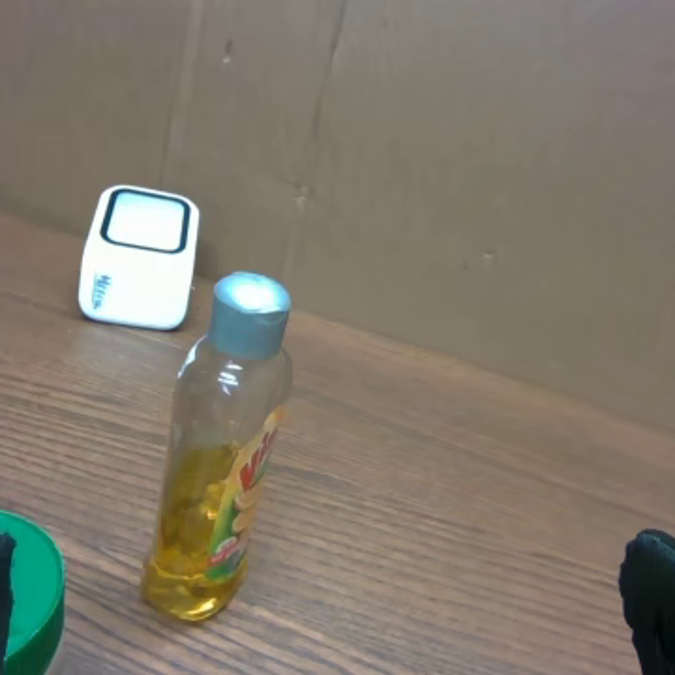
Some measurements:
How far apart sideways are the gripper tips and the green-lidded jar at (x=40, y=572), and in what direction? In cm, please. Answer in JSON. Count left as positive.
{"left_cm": 9.4}
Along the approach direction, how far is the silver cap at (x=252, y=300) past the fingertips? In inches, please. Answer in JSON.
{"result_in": 5.8}
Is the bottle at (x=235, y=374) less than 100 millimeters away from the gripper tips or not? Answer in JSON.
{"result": false}
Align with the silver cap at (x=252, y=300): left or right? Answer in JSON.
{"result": "left"}
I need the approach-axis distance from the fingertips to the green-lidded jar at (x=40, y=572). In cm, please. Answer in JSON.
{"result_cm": 7.2}
